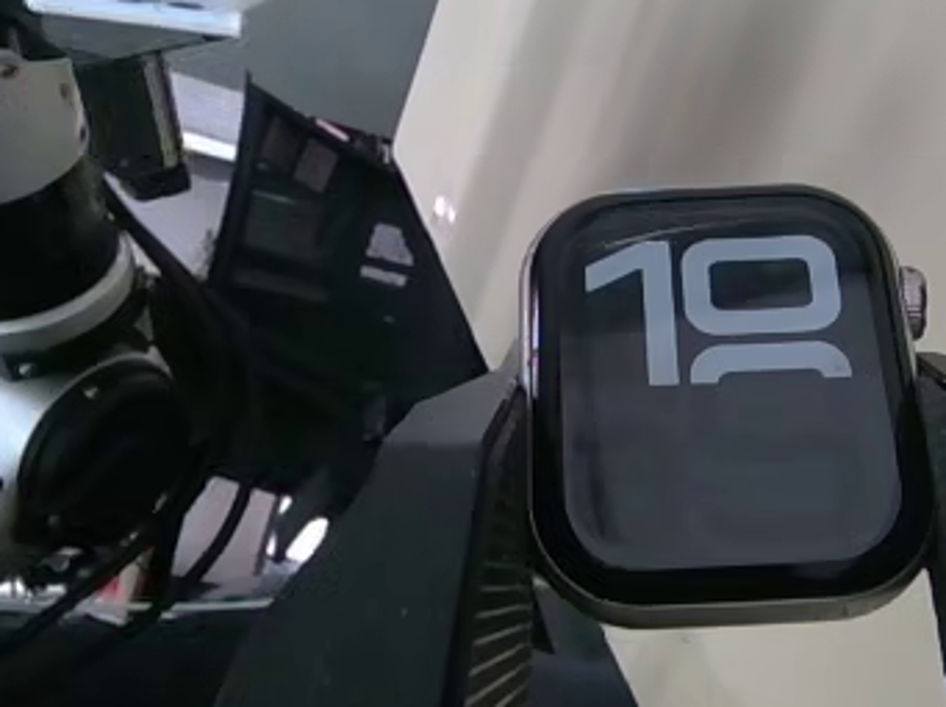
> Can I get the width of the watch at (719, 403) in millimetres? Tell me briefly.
34 millimetres or so.
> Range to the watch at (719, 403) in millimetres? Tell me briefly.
95 millimetres from the camera.
